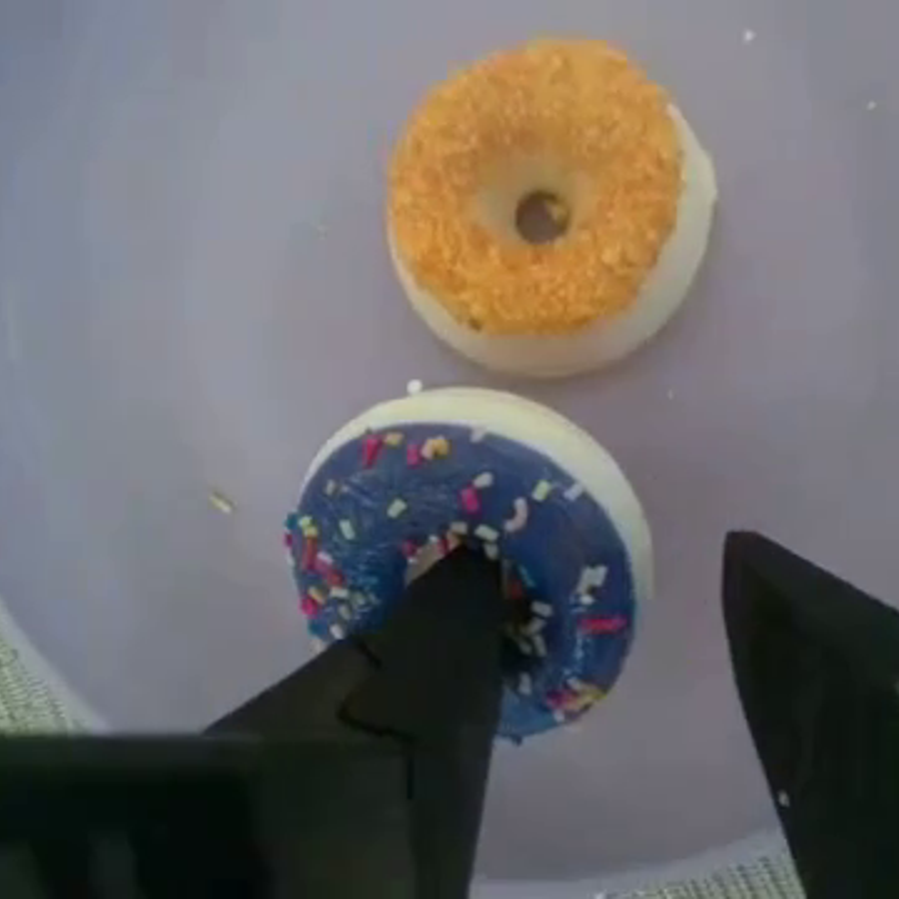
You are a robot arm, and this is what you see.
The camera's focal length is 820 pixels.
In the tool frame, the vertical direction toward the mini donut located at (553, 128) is up.
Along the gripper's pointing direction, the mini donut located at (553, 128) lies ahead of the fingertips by 3 centimetres.
